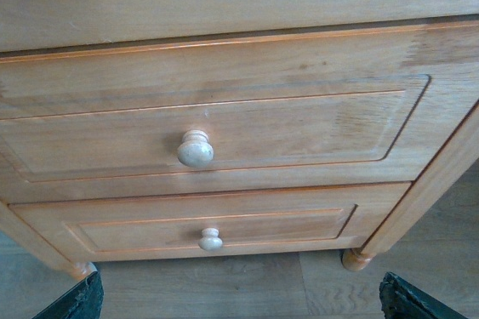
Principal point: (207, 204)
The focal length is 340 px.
> Estimate where the round knob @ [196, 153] is relative to the camera in 3D, returning x, y, z in inches with axes x right, y down, z forward.
(-0.3, -1.3, 8.8)
